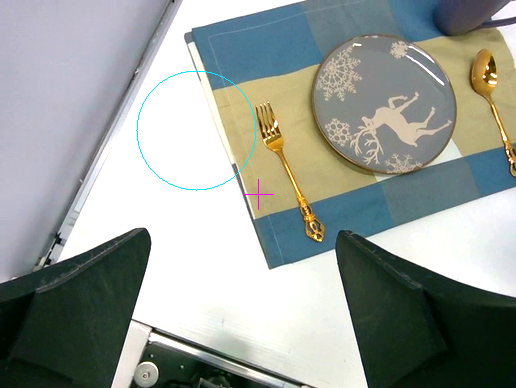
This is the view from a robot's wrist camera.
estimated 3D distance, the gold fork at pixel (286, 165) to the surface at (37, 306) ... 0.380m
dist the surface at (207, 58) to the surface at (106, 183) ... 0.227m
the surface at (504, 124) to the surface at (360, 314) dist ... 0.511m
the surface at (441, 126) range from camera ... 0.451m
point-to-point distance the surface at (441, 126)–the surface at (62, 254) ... 0.551m
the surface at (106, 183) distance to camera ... 0.422m
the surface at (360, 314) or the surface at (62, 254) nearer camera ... the surface at (360, 314)
